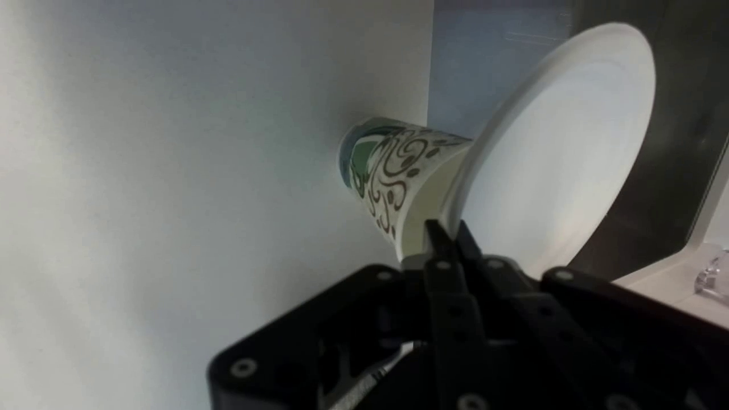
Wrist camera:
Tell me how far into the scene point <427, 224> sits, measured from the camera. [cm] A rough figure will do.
It's about 16 centimeters away.
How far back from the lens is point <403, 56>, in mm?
About 293 millimeters.
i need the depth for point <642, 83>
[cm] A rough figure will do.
Point <642, 83> sits about 16 centimeters away.
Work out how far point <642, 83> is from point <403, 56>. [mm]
~165 millimeters
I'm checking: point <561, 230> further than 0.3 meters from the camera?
no
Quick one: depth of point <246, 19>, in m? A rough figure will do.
Somewhere near 0.24 meters.
